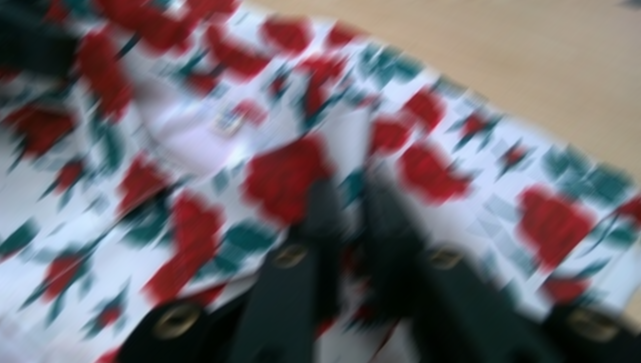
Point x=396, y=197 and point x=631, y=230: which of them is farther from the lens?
point x=631, y=230
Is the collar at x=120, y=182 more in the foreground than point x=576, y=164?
yes
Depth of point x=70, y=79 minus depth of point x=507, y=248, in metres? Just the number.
0.041
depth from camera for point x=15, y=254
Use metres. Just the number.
0.127
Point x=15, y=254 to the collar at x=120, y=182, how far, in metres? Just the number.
0.045
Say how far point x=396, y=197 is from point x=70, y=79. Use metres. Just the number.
0.152
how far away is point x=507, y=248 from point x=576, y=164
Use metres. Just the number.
0.098
